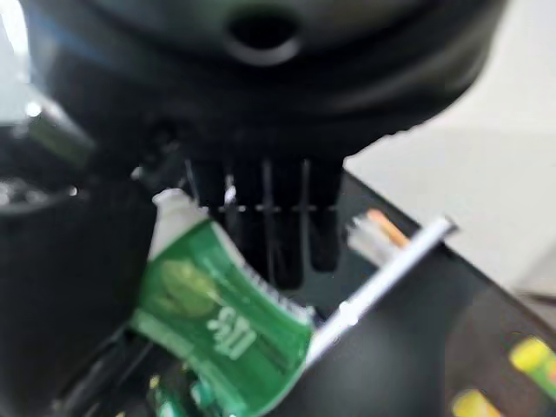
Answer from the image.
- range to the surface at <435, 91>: 57 mm
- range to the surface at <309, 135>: 66 mm
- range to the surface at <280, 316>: 95 mm
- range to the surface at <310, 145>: 70 mm
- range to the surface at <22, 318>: 58 mm
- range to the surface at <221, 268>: 87 mm
